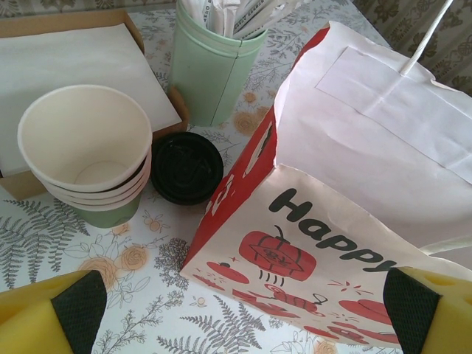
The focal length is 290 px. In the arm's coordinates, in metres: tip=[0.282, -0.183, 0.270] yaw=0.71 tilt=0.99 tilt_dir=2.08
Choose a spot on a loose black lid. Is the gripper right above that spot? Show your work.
Loose black lid: pixel (186, 168)
Spot straight below the gripper: (174, 319)
Offset right in the picture ~ -0.003 m
Offset up in the picture ~ 0.173 m
Picture right, in the arm's axes = (cos(yaw), sin(yaw)) = (cos(0.71), sin(0.71)) = (0.758, 0.652)
Picture up, in the arm's axes = (-sin(yaw), cos(yaw)) = (-0.652, 0.758)
Move = offset right * picture right + offset up * picture up = -0.003 * (0.758, 0.652) + 0.173 * (-0.652, 0.758) = (-0.115, 0.129) m
Goal = tip + move = (0.282, -0.183) + (-0.115, 0.129) = (0.167, -0.054) m
Length of the move = sqrt((-0.115)**2 + 0.129**2) = 0.173 m
Lined up (within 0.02 m)? 0.173 >= 0.02, so no
